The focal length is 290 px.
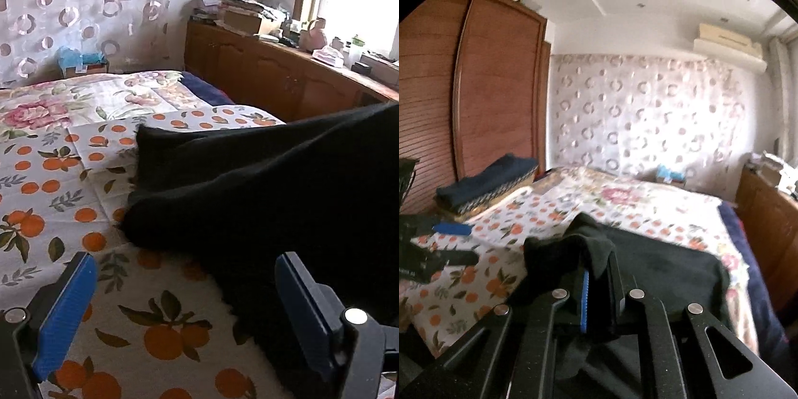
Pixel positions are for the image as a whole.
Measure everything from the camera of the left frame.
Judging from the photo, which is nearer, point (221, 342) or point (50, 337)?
point (50, 337)

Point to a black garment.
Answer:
(312, 187)

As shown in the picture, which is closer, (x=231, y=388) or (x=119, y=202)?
(x=231, y=388)

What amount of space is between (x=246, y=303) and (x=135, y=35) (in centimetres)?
196.0

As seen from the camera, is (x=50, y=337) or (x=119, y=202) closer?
(x=50, y=337)

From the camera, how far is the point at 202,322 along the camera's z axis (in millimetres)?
182

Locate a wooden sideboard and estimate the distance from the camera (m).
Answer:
[288,78], 1.375 m

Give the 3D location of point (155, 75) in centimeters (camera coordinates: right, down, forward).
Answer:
(-19.9, -57.0, 127.7)

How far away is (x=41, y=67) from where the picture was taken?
1.52 meters

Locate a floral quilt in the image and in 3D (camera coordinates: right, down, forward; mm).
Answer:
(78,101), at (-437, -354, 979)

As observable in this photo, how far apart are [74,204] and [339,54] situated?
4.874ft

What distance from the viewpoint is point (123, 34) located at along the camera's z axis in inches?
65.84

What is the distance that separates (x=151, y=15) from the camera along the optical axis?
1682mm

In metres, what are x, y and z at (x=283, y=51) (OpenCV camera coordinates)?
(0.436, -0.748, 1.340)

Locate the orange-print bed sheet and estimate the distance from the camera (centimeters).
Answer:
[11,206], 23.2 centimeters

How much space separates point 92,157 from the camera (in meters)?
0.31

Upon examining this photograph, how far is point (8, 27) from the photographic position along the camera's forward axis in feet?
4.10

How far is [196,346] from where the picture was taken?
168mm

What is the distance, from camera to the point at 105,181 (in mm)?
281

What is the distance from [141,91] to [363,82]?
3.158 ft

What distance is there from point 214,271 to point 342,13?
6.199ft
